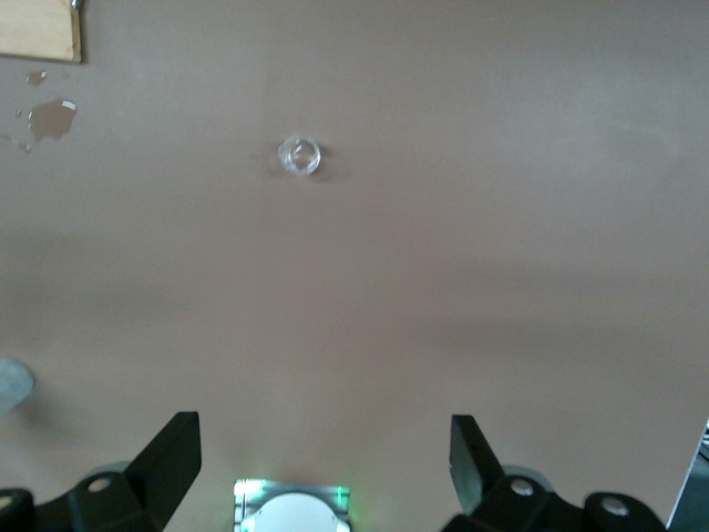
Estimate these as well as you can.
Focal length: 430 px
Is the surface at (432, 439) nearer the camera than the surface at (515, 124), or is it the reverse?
the surface at (515, 124)
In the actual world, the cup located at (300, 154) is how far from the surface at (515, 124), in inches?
about 11.7 in
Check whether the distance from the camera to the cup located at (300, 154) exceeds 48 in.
nope
